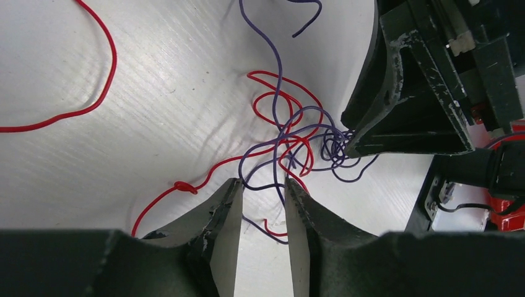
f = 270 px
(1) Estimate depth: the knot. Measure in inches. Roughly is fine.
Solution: roughly 6 in
